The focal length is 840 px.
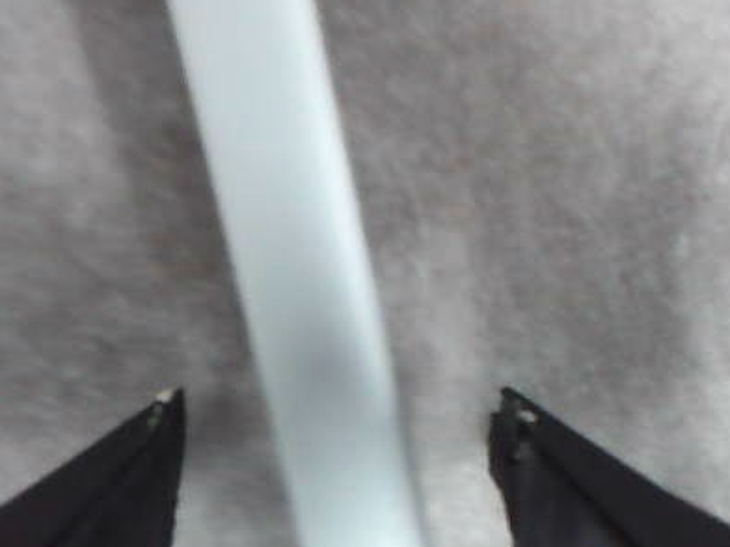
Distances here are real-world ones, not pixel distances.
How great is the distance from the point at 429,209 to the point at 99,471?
2.52 inches

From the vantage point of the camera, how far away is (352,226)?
122 mm

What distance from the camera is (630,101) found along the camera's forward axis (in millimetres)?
137

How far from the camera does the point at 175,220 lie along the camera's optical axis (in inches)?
5.25

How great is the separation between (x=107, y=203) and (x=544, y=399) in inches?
3.03

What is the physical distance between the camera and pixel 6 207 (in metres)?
0.132

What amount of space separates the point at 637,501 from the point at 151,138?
0.286ft

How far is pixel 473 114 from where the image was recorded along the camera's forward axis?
0.135m

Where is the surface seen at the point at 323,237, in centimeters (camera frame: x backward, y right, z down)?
(-11.9, -0.6, -0.5)

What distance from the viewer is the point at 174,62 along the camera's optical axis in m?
0.132

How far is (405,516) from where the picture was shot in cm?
12.7

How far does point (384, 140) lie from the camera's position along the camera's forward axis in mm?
135

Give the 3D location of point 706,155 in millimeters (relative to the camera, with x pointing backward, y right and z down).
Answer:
(-138, 55, -19)

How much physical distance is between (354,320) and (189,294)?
0.097 feet

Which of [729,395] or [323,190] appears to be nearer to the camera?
[323,190]

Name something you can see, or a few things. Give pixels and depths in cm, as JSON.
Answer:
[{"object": "pale handle", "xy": [291, 285], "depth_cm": 12.0}]
